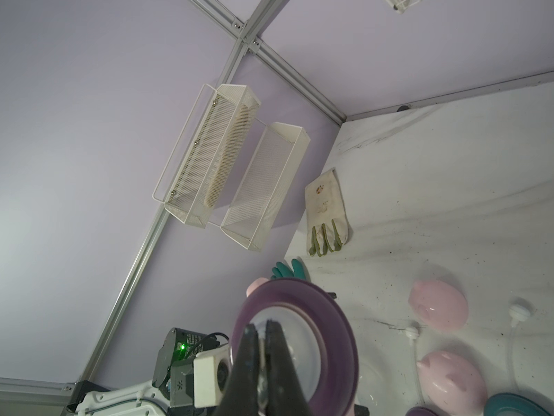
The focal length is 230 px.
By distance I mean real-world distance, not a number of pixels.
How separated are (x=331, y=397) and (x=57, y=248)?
703 millimetres

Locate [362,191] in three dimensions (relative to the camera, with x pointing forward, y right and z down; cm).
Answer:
(60.9, 21.4, -4.1)

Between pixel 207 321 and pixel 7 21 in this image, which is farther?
pixel 207 321

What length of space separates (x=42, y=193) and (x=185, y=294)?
1.388 ft

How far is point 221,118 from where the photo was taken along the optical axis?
621 millimetres

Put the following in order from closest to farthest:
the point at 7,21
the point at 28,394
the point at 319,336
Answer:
1. the point at 319,336
2. the point at 7,21
3. the point at 28,394

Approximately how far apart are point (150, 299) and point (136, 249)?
14.1 centimetres

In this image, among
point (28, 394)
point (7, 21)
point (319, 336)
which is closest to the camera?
point (319, 336)

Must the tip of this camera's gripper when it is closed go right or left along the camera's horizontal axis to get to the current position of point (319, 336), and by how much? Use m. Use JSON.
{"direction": "right", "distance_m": 0.026}

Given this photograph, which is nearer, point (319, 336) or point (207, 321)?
point (319, 336)

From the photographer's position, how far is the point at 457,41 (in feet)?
1.406

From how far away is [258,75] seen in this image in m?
0.680

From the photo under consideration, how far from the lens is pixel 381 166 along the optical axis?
59.0cm

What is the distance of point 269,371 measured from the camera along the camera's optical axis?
73 mm

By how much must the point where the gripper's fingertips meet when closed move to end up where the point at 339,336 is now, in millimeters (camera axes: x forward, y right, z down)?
(18, 36, 8)

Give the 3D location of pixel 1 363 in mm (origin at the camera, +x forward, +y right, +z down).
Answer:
(521, -666, 351)

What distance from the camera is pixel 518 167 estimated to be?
38.0cm

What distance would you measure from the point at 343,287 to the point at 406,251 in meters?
0.155

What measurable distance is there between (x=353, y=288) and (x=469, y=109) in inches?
15.69

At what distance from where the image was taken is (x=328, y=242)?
624 mm

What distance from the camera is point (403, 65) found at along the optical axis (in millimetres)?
524

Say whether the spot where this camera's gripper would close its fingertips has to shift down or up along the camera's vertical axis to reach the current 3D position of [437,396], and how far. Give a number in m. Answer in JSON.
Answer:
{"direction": "down", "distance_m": 0.176}

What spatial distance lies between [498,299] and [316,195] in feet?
1.497

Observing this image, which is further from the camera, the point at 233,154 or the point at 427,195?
the point at 233,154

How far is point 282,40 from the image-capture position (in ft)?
2.008

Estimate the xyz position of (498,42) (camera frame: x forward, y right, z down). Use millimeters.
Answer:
(404, 361, -253)

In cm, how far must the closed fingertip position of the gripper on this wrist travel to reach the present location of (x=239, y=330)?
3.1
